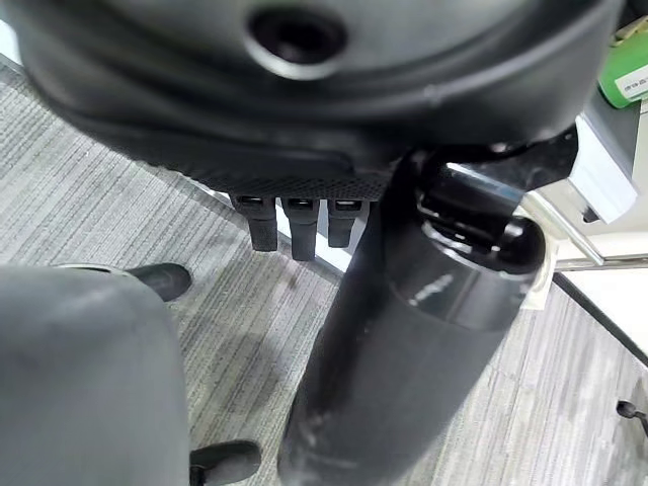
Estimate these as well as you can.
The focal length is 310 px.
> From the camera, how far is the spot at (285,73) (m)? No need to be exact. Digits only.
0.05
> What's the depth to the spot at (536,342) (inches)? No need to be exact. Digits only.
39
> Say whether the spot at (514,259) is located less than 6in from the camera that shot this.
Yes
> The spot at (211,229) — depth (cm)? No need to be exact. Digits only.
62
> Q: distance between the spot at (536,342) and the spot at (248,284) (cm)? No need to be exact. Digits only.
93
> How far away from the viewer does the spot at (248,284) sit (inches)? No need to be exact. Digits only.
25
